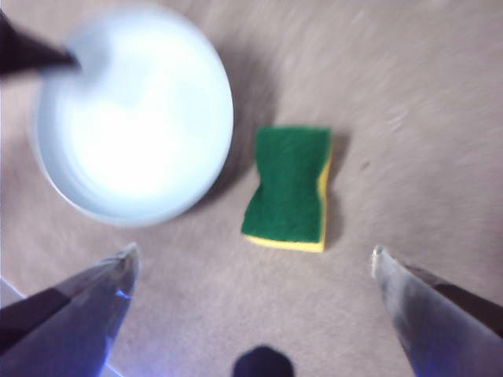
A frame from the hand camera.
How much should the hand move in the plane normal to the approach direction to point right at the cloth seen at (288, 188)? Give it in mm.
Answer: right 26 millimetres, down 32 millimetres
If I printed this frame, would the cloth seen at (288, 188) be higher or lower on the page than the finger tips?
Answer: higher
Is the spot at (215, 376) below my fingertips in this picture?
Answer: yes
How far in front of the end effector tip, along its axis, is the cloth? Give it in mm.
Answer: about 153 millimetres
